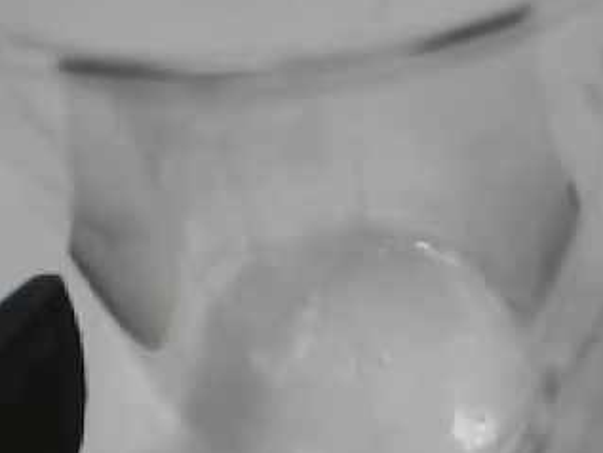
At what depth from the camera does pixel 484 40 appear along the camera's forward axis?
0.188m

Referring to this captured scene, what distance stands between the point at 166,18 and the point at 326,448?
108 millimetres

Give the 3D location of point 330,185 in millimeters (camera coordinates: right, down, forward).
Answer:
(5, -7, 170)

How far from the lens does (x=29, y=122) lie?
0.620 feet

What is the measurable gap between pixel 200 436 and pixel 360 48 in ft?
0.288

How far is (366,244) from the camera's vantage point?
16.0 cm

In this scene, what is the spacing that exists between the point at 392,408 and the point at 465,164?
5.0cm

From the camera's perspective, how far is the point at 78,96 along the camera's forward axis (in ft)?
0.623

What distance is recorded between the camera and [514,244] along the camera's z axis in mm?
156

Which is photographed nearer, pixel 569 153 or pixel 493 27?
pixel 569 153

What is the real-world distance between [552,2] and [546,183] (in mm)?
51

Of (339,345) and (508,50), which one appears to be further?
(508,50)

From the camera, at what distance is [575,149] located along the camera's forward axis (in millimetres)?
167

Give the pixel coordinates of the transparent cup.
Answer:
[309, 115]

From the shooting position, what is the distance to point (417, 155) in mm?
171

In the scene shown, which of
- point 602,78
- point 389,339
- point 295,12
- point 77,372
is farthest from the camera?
point 295,12

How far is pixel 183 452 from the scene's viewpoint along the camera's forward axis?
14.1 centimetres

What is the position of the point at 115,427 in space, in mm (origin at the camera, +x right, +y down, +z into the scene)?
(-28, 30, 145)
